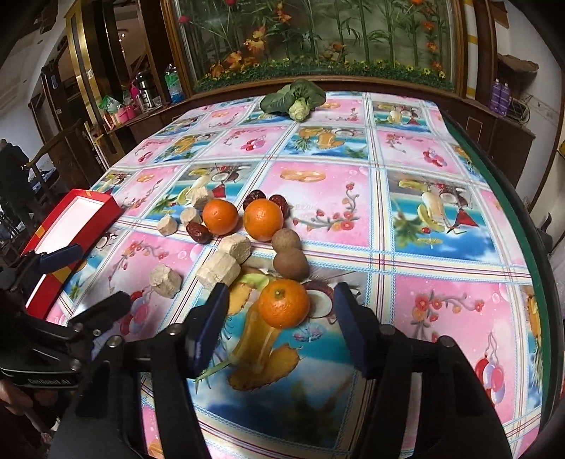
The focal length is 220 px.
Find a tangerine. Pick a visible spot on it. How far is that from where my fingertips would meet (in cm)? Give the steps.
Where the fingertips would meet: at (281, 293), depth ~ 12.9 cm
Tangerine: at (283, 303), depth ~ 11.9 cm
Forward = object depth - fingertip depth = 11.9 - 12.9 = -1.0 cm
Right of the fingertips ~ 0.1 cm
Down from the fingertips ~ 0.3 cm
Straight-line distance = sqrt(forward**2 + right**2 + down**2) = sqrt((-1.0)**2 + 0.1**2 + 0.3**2) = 1.0 cm
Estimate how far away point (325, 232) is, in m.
0.185
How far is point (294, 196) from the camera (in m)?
0.225
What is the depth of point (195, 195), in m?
0.214
